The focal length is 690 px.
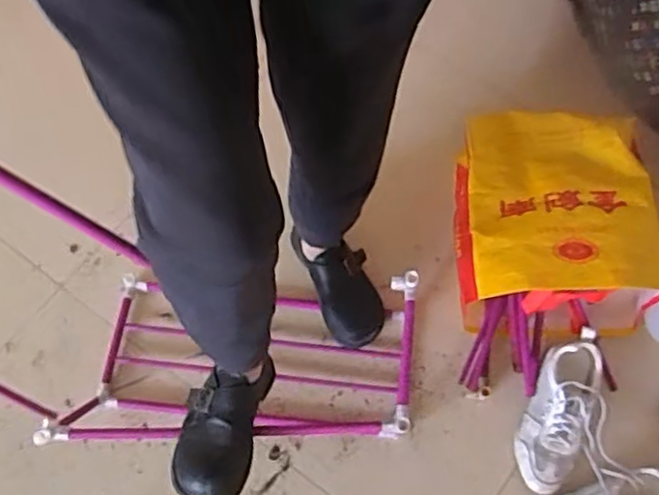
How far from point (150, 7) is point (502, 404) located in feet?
2.914

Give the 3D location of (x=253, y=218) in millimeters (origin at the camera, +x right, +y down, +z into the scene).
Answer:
(-60, -23, 562)

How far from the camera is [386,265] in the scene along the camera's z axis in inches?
50.08

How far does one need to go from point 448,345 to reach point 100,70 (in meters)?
0.846

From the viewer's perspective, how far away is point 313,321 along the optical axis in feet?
3.973

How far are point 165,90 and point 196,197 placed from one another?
80mm

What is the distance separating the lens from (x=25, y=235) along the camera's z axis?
1.316 m

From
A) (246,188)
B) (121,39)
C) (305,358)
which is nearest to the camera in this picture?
(121,39)

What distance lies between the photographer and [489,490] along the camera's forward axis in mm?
1088

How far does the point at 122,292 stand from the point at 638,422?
0.939 metres

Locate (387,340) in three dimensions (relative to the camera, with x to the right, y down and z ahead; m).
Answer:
(0.104, 0.164, 1.194)

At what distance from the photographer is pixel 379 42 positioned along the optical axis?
0.617 m

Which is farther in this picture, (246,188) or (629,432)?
(629,432)

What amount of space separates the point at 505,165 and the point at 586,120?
6.92 inches

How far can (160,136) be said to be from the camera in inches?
20.45

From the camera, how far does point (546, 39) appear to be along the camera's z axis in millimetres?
1994

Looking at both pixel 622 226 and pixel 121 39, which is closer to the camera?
pixel 121 39

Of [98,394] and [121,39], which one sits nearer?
[121,39]

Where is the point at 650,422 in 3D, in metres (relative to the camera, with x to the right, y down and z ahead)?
(0.562, 0.306, 1.163)

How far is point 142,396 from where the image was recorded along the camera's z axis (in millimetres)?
1178

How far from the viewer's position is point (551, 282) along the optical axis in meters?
1.049

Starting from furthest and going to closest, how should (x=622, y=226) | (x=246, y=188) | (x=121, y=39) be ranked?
(x=622, y=226)
(x=246, y=188)
(x=121, y=39)

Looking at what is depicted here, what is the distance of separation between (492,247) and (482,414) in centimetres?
28.4
